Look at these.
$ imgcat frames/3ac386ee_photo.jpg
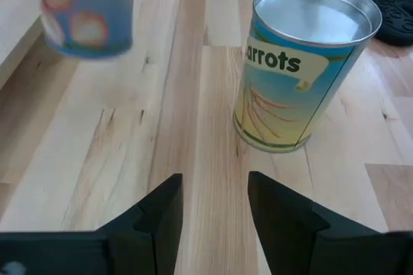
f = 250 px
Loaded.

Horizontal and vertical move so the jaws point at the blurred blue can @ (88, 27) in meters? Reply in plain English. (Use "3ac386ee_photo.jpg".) Correction is 0.082 metres to the left and 0.071 metres up.
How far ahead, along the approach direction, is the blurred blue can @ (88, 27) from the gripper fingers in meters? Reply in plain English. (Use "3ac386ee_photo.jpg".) Roughly 0.089 metres.
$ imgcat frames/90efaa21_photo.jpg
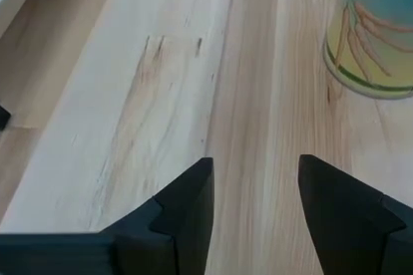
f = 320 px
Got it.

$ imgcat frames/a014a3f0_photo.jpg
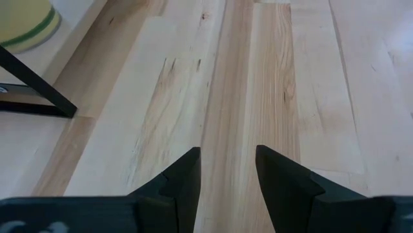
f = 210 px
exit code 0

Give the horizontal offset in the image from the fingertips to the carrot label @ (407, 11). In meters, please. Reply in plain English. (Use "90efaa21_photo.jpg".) My estimate is 0.068 metres to the right.
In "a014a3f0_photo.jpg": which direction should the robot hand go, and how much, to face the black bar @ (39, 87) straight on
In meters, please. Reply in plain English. Go 0.140 metres to the left and 0.024 metres up.
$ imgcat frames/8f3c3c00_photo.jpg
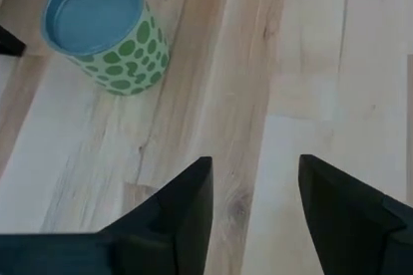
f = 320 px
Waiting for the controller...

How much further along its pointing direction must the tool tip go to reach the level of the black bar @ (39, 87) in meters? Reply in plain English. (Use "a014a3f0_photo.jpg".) That'd be 0.060 metres.
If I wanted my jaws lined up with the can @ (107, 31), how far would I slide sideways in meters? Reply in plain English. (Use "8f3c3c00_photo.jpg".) Estimate: 0.081 metres to the left.
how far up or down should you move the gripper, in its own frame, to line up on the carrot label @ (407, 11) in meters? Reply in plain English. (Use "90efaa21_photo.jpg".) Approximately 0.050 metres up.
